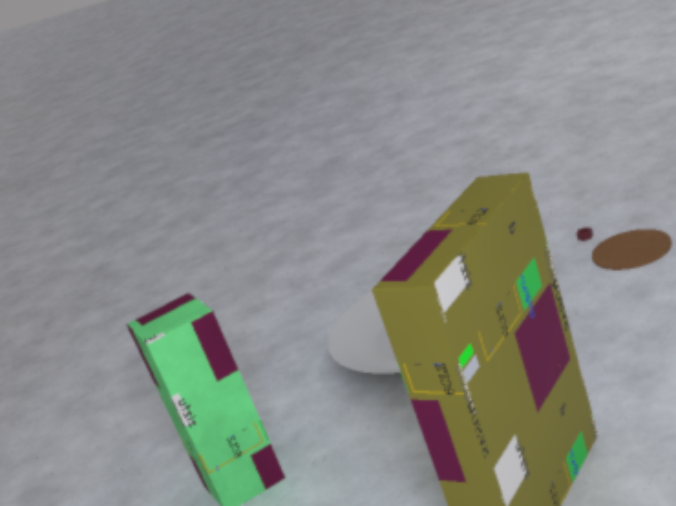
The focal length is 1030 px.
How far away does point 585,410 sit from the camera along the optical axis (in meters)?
0.949

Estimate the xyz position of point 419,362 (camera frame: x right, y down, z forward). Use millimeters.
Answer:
(62, 83, 773)

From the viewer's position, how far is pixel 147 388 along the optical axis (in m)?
1.389

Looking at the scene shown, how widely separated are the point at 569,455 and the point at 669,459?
0.294 ft

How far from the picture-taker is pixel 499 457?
31.82 inches

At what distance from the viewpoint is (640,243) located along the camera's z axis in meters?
1.289

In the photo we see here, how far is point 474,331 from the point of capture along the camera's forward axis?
782mm

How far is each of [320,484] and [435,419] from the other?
295 millimetres

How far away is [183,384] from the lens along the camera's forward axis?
39.72 inches

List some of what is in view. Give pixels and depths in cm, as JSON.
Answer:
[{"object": "coaster", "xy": [631, 249], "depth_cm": 128.4}, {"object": "box", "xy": [207, 400], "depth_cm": 102.4}]

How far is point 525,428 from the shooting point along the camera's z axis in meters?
0.847

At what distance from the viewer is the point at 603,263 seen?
4.176 ft

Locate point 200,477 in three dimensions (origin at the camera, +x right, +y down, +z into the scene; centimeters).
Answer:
(-14.8, 24.3, 111.4)

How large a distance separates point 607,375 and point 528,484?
0.825 feet

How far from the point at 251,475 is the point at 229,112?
173.5 cm
